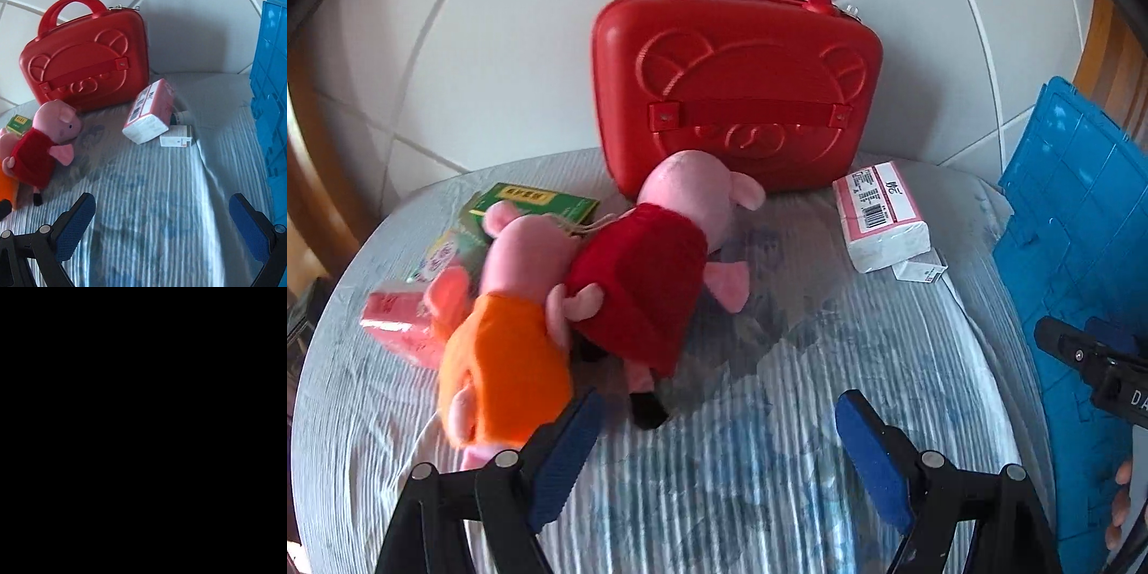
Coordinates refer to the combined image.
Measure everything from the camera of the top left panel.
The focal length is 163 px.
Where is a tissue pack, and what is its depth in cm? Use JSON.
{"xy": [150, 112], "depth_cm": 26.0}
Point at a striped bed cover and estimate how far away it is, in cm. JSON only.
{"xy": [155, 178], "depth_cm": 28.7}
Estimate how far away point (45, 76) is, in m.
0.255
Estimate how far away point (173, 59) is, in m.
0.459
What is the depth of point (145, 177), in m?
0.288
